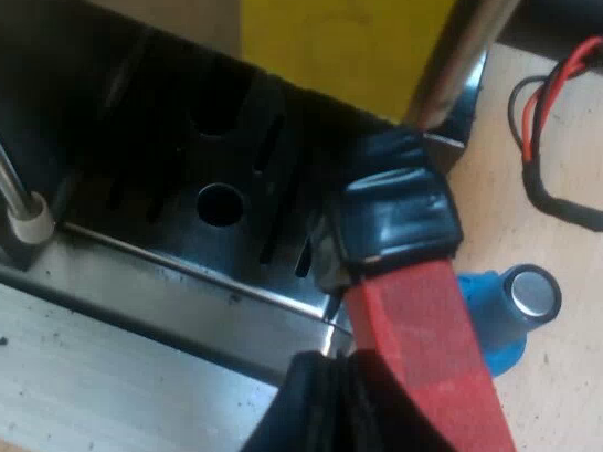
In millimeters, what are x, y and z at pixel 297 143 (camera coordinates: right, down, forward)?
(-2, -35, 284)

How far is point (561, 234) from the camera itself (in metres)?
0.352

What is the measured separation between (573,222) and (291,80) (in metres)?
0.296

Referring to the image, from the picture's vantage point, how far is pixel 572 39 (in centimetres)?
18.4

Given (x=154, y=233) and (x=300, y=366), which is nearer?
(x=300, y=366)

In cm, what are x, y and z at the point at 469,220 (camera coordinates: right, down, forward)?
(8.7, -0.3, 34.7)

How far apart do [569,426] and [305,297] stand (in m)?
0.153

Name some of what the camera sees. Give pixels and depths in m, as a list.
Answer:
- blue tamper [509, 315]: 0.262 m
- espresso machine [339, 21]: 0.084 m

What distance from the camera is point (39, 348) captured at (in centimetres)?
24.8

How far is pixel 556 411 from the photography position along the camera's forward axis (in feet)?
1.043

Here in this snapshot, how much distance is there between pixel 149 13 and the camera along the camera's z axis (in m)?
0.095

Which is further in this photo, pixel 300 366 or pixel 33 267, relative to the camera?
pixel 33 267

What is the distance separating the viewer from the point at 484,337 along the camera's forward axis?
0.952 feet

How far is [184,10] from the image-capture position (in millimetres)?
92

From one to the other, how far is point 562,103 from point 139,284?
0.851 ft

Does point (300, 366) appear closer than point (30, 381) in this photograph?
Yes

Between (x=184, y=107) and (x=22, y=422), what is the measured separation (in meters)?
0.136

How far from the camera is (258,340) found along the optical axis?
0.840ft
